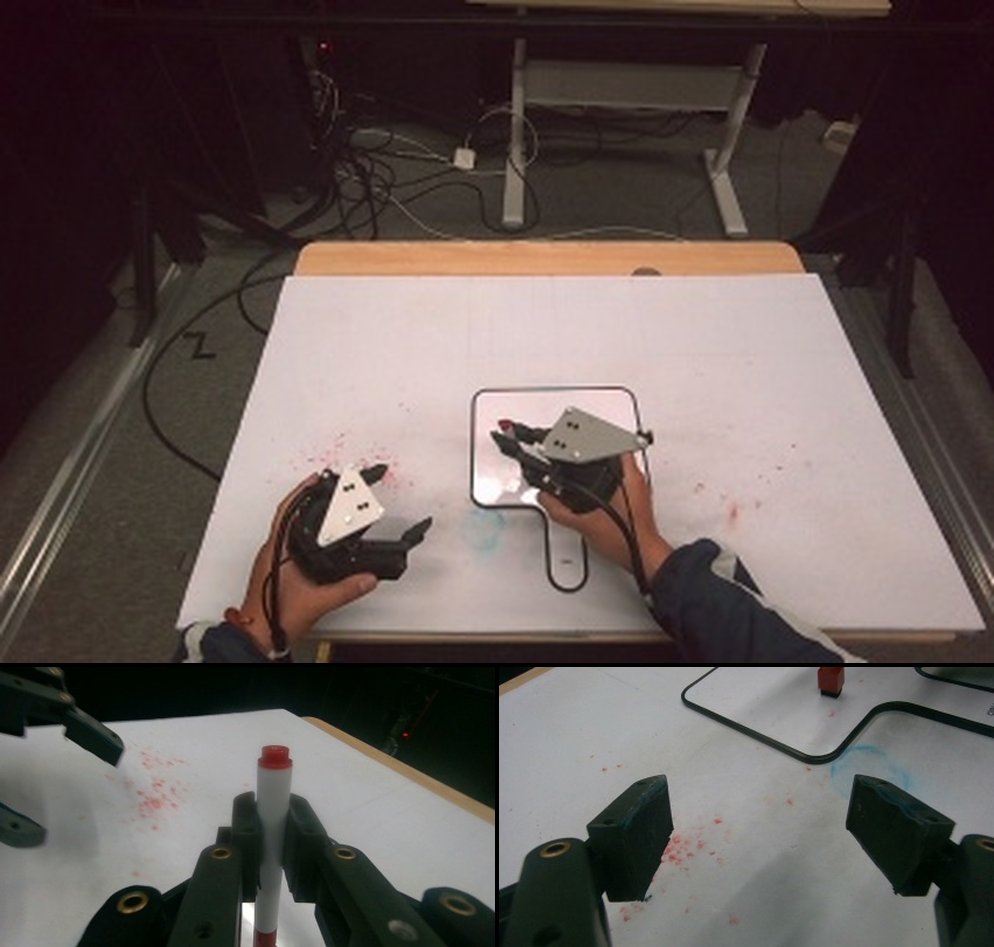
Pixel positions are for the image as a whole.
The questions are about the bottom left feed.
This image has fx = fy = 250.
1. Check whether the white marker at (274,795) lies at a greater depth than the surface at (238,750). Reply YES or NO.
NO
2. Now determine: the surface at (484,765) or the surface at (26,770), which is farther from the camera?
The surface at (484,765)
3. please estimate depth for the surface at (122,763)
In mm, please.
Approximately 270 millimeters
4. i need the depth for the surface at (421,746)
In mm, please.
Approximately 1656 millimeters
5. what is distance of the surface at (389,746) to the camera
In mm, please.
Approximately 1705 millimeters
